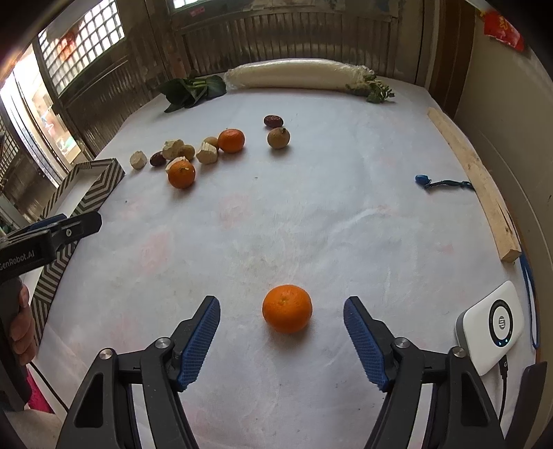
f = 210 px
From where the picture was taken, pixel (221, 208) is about 203 millimeters away.
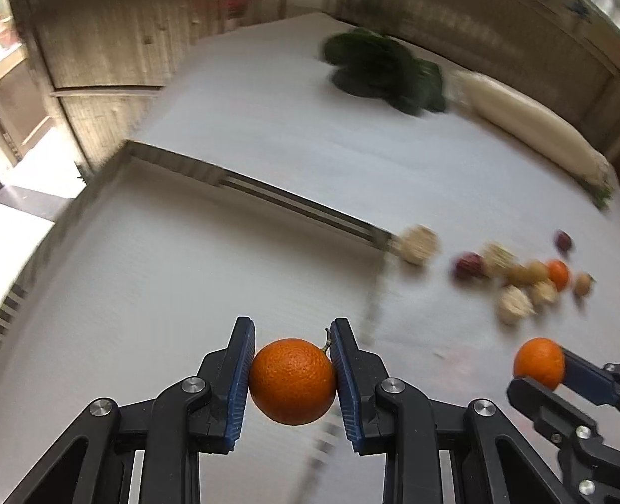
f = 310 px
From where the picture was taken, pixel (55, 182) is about 1119 millimeters away.
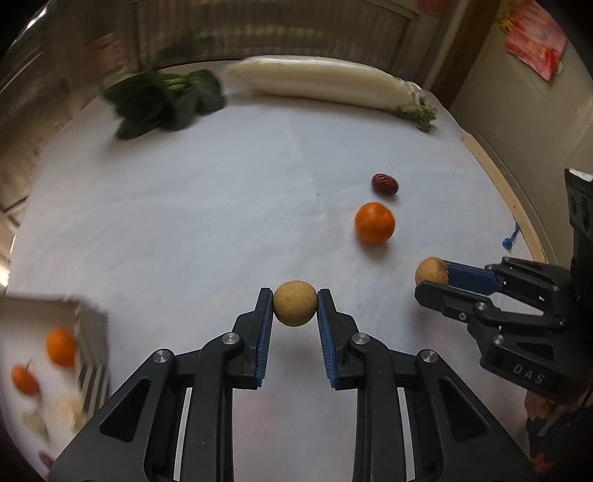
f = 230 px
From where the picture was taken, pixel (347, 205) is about 199 millimeters away.
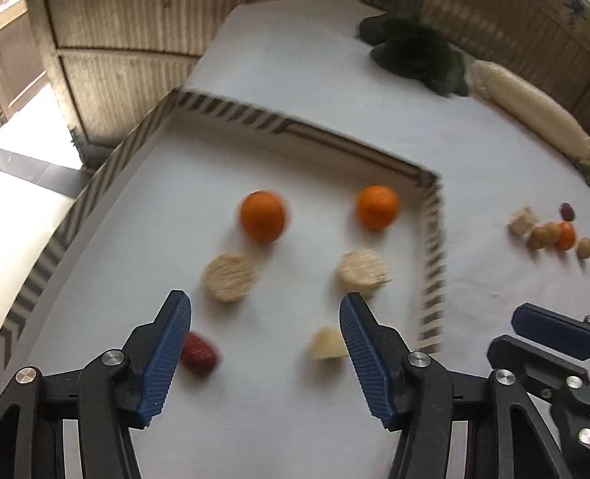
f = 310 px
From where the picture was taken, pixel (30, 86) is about 1167 millimeters away.
